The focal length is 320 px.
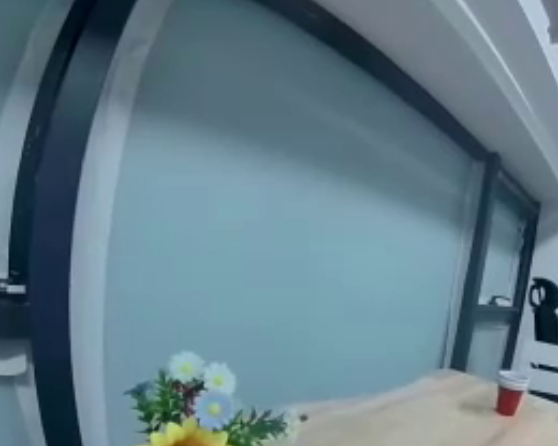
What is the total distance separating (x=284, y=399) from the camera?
96.5 centimetres

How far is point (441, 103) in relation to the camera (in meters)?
1.28

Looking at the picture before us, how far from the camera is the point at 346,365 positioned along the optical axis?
1104 millimetres

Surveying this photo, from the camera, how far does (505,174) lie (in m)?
1.59

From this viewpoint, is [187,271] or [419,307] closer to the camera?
[187,271]

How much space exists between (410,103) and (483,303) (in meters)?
1.29

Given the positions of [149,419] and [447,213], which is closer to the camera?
[149,419]

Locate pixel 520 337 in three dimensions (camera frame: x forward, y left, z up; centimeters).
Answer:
(187.7, -180.2, -80.2)

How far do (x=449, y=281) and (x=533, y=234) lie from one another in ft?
3.73

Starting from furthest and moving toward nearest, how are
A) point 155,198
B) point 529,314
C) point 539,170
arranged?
1. point 529,314
2. point 539,170
3. point 155,198

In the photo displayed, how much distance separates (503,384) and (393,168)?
2.955ft

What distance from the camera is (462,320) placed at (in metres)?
1.45

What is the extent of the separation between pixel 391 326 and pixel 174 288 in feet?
2.81

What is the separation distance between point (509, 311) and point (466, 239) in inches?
33.72

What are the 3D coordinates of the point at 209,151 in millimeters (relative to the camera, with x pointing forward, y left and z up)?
(888, 177, 181)

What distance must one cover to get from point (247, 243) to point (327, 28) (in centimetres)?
68.8

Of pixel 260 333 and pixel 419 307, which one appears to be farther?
pixel 419 307

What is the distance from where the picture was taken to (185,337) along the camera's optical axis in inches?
33.06

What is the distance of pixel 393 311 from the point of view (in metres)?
1.24

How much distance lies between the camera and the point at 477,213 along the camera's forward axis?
4.957 ft

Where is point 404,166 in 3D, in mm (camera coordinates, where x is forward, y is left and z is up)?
(1263, -479, 246)

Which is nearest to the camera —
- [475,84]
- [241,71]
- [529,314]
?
[241,71]

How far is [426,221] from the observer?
52.93 inches
